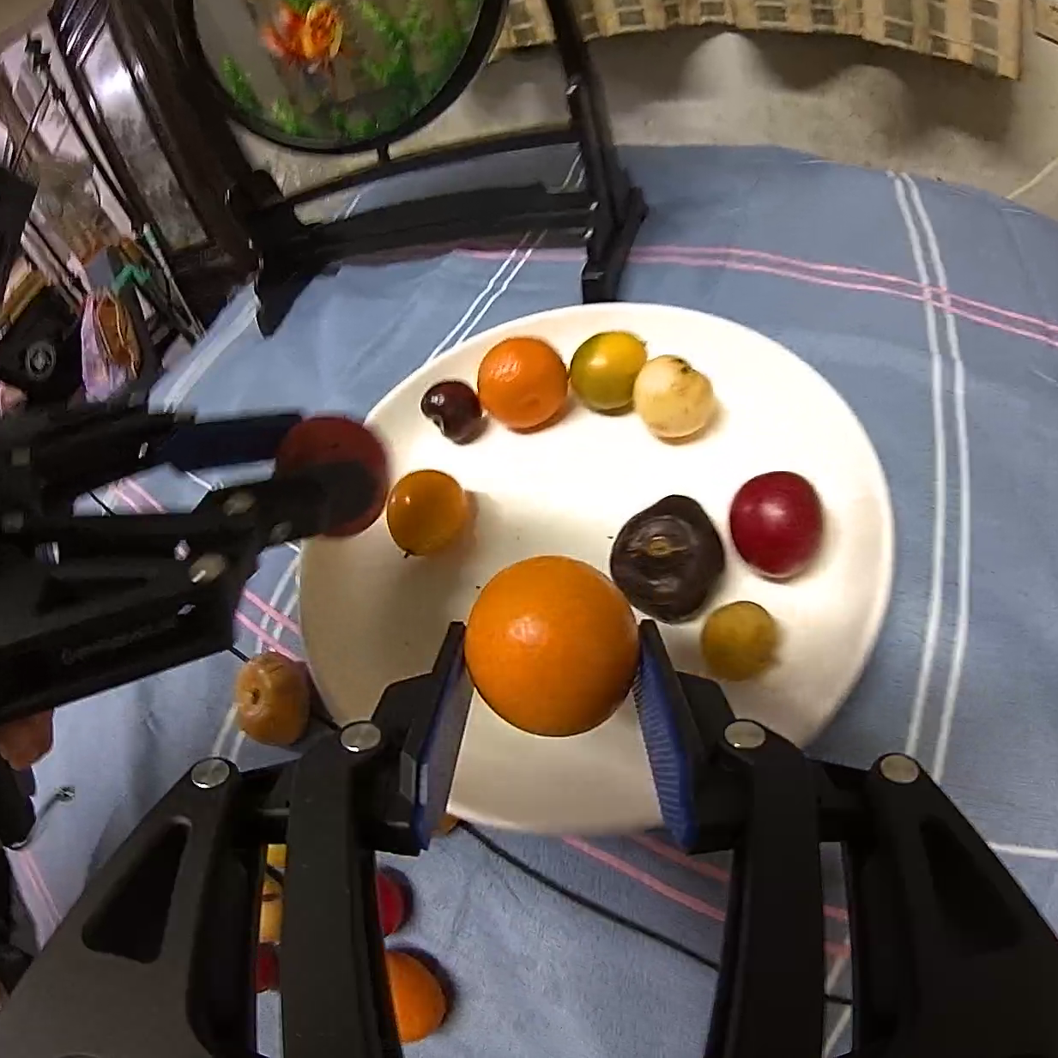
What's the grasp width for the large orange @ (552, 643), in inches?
1.4 inches
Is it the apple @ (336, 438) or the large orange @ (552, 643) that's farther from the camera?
the apple
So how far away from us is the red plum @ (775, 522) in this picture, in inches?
7.0 inches
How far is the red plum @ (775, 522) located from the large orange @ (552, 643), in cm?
11.5 centimeters
